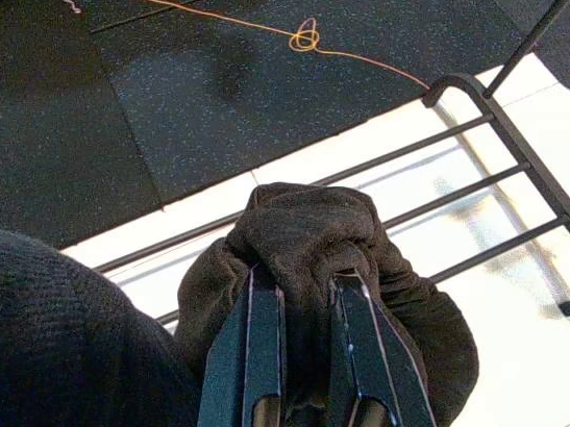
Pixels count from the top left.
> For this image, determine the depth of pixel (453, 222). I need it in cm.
81.0cm
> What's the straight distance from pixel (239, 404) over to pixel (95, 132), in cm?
87.2cm
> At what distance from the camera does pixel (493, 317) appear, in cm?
74.8cm
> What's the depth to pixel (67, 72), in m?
0.879m
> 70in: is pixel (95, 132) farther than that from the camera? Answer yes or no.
No
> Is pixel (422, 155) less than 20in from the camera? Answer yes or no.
No
